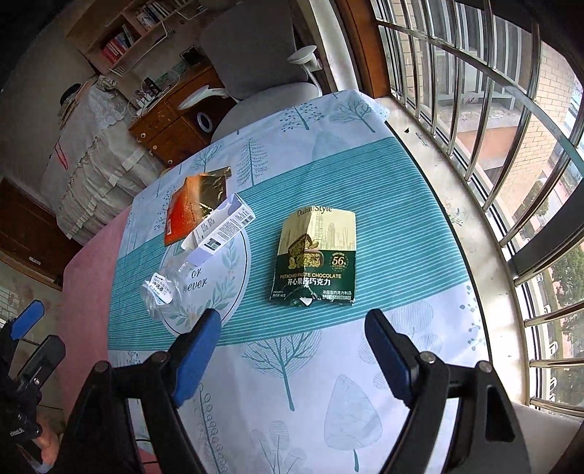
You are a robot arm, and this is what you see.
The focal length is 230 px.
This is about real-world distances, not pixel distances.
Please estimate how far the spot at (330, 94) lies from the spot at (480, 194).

~51.8 centimeters

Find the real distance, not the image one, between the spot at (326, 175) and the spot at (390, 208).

They're about 10.1 centimeters apart.

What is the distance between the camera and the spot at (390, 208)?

I'd estimate 23.9 centimeters.

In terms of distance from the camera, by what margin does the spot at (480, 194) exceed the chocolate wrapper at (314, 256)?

by 27.0 centimeters

